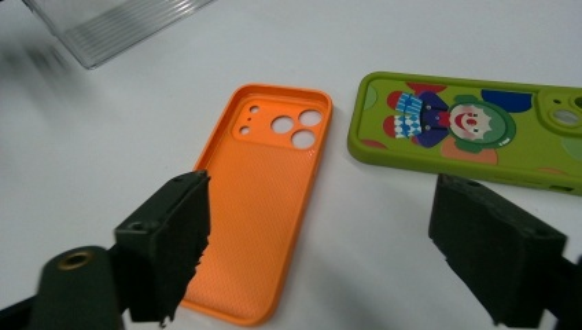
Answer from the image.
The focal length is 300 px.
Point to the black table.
The camera can't see the black table from here.

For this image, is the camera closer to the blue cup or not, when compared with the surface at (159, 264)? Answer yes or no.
I can't spot any blue cup.

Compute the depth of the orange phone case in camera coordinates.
0.181 meters

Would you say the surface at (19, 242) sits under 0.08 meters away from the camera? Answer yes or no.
No

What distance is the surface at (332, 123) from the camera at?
0.212 meters

